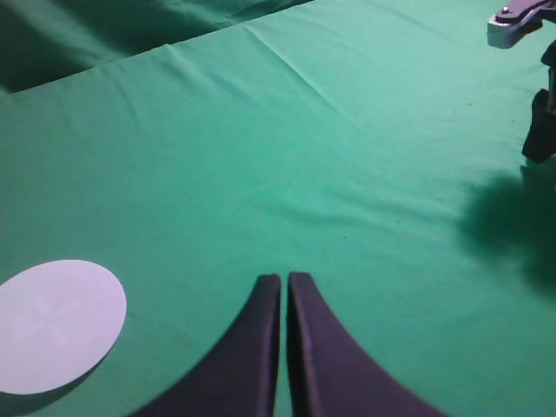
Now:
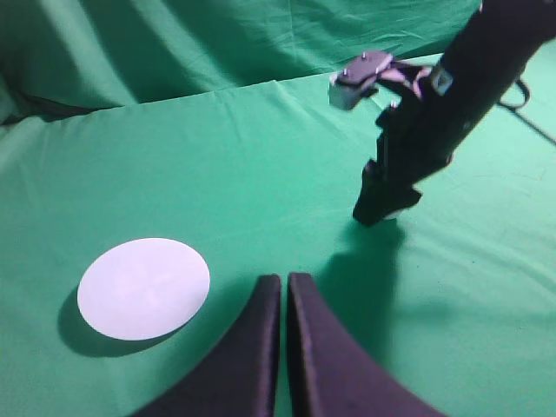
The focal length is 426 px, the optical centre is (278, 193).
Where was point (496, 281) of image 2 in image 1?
[422, 238]
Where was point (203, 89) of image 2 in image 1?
[85, 66]
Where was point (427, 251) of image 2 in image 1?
[353, 219]
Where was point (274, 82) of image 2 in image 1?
[166, 46]
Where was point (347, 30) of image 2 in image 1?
out of view
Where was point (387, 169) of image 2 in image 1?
moved
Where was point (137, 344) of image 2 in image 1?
[52, 394]
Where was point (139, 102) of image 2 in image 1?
[10, 91]
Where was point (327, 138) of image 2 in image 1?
[235, 106]
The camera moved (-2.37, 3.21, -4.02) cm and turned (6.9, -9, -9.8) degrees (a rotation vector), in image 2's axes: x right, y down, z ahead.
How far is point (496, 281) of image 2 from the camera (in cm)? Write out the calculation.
Match in image 1: (422, 238)
Lens distortion: small
Without the rotation = (422, 238) rotated by (-6.9, 9, 9.8) degrees = (490, 328)
Parallax in y = 328 − 281 = 47 px
Pixels from centre = 328 − 193 = 135 px
Depth = (focal length × move down − pixels from centre × move ahead) ÷ parallax = (426 × 3.21 − 135 × (-4.02)) ÷ 47 = (1367.46 − (-542.7)) ÷ 47 = 1910.16 ÷ 47 = 40.6 cm
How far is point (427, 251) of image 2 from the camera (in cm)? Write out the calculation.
Match in image 1: (353, 219)
Lens distortion: small
Without the rotation = (353, 219) rotated by (-6.9, 9, 9.8) degrees = (416, 292)
Parallax in y = 292 − 251 = 41 px
Pixels from centre = 292 − 193 = 99 px
Depth = (focal length × move down − pixels from centre × move ahead) ÷ parallax = (426 × 3.21 − 99 × (-4.02)) ÷ 41 = (1367.46 − (-397.98)) ÷ 41 = 1765.44 ÷ 41 = 43.1 cm
